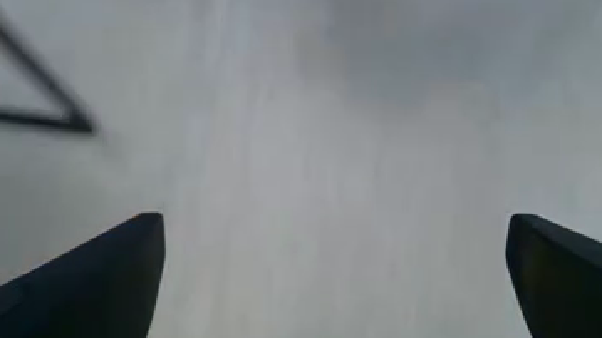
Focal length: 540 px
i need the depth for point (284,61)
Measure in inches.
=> Roughly 15.3 inches
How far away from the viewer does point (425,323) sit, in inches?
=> Roughly 13.2 inches
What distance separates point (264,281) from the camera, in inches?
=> Roughly 13.5 inches
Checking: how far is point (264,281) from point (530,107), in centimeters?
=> Roughly 21.6 centimeters
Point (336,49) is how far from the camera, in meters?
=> Roughly 0.392 meters
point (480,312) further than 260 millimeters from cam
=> Yes
